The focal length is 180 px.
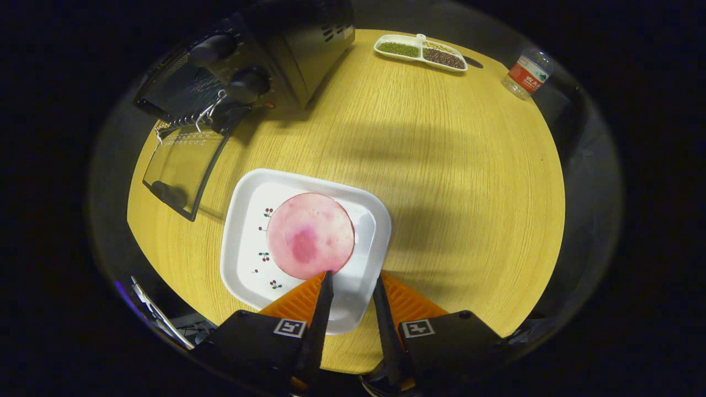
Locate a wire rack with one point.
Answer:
(192, 118)

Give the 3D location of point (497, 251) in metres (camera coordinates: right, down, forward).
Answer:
(0.134, 0.054, 0.123)

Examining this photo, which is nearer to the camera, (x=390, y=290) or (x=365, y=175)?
(x=390, y=290)

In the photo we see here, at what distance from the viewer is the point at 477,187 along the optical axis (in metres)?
0.138

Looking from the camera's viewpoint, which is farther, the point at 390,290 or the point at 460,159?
the point at 460,159

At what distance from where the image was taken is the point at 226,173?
164 mm

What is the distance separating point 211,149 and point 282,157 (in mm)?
146

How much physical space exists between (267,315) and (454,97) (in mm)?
300

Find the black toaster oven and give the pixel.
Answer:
(260, 61)

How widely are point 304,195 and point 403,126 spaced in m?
0.121

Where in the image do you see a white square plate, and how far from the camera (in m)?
[242, 220], 0.146 m

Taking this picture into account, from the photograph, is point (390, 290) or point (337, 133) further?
point (337, 133)

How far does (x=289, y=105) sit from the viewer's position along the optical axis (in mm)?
153

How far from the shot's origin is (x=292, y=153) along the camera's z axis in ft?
0.527

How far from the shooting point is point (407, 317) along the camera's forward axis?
7.4cm

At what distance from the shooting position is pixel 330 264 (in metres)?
0.136

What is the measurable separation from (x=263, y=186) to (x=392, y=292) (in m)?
0.152

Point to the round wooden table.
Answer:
(452, 182)

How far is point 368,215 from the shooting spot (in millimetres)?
142

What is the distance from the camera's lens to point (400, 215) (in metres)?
0.140

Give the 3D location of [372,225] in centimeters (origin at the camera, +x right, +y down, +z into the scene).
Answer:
(1.2, 2.2, 14.0)

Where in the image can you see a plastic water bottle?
(527, 72)
